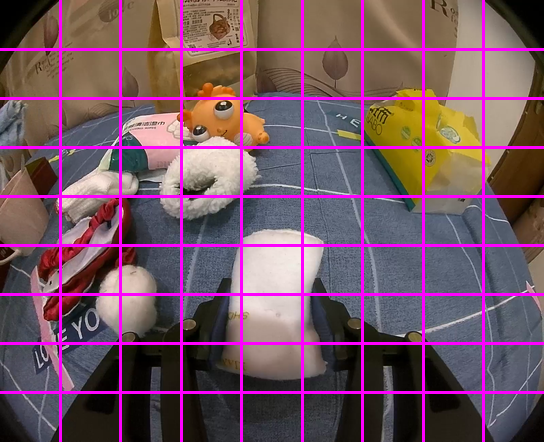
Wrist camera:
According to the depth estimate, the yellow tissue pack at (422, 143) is 14.4 centimeters from the camera.
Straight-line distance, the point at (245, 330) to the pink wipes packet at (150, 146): 17.5 centimeters.
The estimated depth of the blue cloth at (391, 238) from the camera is 15.2 centimeters.
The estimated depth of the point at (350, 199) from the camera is 17.5 centimeters.
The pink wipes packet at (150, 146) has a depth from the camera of 16.0 centimeters.
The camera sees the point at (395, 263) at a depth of 13.7 centimeters.
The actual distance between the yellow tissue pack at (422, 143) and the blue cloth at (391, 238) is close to 9.6 centimeters.
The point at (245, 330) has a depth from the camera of 8.7 centimeters.
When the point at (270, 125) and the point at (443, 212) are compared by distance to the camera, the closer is the point at (443, 212).
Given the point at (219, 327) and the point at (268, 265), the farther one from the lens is the point at (268, 265).
